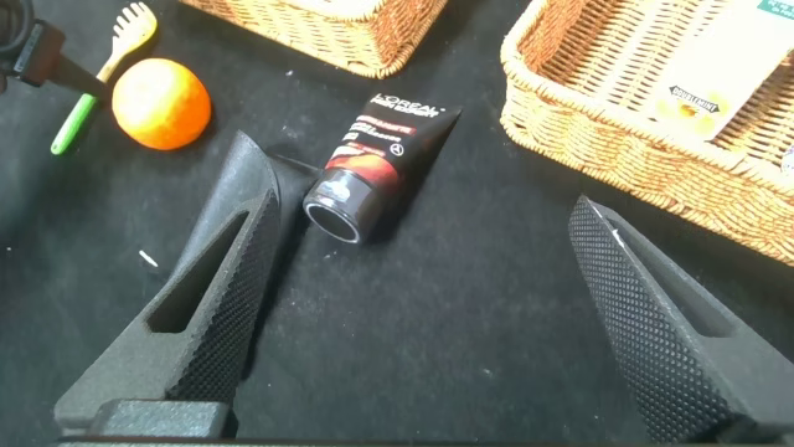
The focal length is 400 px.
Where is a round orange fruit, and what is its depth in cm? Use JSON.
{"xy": [161, 97], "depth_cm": 32.3}
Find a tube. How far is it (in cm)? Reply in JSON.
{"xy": [398, 130], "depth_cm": 28.5}
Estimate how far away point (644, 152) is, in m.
0.217
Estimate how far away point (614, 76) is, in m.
0.282
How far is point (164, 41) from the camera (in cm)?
42.1
